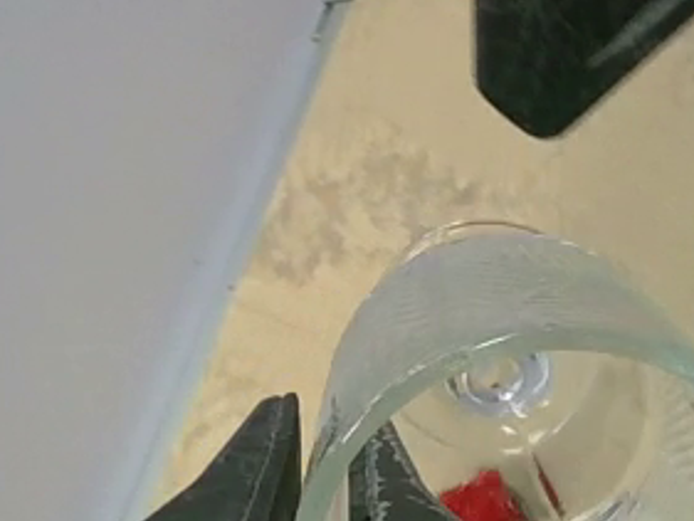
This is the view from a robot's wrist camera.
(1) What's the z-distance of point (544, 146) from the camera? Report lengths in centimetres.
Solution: About 57.3 cm.
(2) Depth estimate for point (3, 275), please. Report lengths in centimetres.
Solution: About 58.9 cm.
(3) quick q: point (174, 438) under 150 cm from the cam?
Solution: Yes.
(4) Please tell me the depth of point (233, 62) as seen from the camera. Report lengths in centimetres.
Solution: About 71.6 cm.
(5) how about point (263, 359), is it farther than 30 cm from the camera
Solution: Yes.
